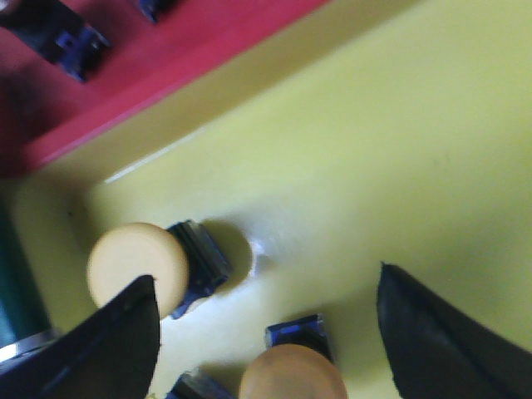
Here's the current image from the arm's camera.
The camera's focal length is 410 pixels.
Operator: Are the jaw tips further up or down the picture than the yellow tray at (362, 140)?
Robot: down
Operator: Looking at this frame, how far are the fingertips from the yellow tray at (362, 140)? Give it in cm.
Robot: around 13.5 centimetres
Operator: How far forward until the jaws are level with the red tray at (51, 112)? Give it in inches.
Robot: around 6.2 inches
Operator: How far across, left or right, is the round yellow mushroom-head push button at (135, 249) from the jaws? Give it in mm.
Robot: 52 millimetres to the left
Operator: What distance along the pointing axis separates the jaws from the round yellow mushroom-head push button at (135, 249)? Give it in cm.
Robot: around 4.4 centimetres
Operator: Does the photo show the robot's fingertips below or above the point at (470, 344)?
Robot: above
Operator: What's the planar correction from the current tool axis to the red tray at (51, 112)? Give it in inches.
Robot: 5.2 inches to the left, 1.1 inches up
